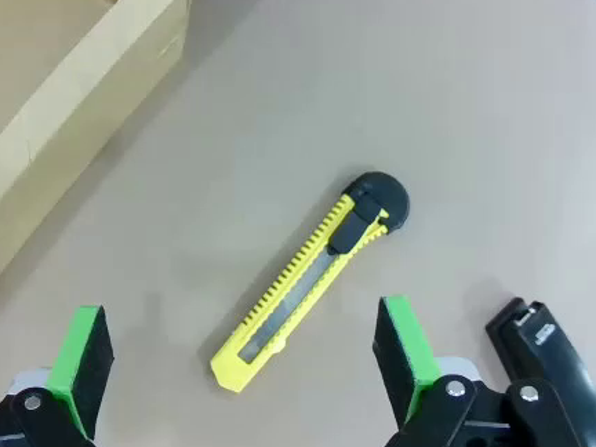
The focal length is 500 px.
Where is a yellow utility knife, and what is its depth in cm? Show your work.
Location: (370, 210)
Edges: (213, 372), (397, 182)
Size in the image = sqrt((397 - 213)^2 + (372 - 182)^2) = 264 px
Actual size ≈ 14.5 cm
Distance from the camera = focal length * actual size / size in the image = 500 * 14.5 / 264 = 27.5 cm
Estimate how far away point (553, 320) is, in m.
0.248
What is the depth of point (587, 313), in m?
0.294
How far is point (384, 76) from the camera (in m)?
0.293
